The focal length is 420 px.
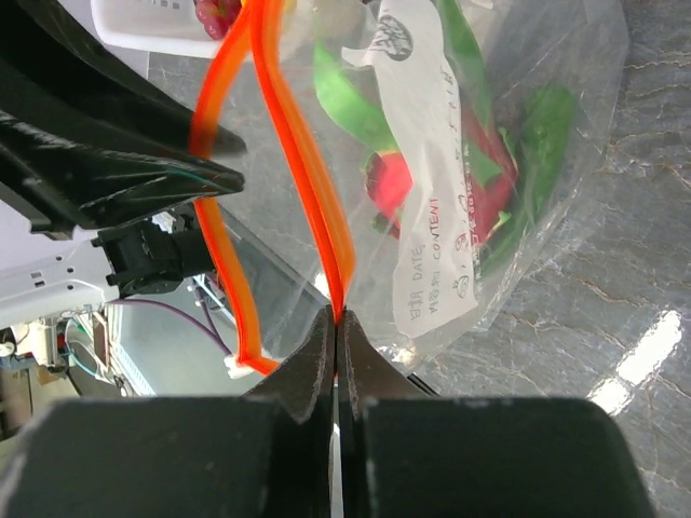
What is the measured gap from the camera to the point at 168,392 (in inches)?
31.65

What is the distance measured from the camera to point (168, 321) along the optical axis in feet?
2.434

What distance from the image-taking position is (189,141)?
220 mm

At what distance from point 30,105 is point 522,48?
0.934 ft

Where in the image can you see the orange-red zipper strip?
(307, 162)

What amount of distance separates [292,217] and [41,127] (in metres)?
0.324

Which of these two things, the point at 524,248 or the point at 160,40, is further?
the point at 160,40

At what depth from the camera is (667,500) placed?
0.291 metres

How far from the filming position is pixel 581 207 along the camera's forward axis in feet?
0.946

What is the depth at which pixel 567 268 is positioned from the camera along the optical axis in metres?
0.303

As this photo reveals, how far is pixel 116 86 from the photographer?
0.193 meters

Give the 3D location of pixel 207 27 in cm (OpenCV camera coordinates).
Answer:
(-11.3, -19.4, 34.8)

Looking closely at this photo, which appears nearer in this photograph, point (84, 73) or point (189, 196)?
point (84, 73)

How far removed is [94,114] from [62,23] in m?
0.038

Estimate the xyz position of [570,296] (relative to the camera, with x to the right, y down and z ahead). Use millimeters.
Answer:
(165, 26, 305)

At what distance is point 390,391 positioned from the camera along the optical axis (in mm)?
79

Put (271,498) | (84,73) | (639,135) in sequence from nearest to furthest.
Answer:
(271,498)
(84,73)
(639,135)

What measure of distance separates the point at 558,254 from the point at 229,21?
32.2 cm
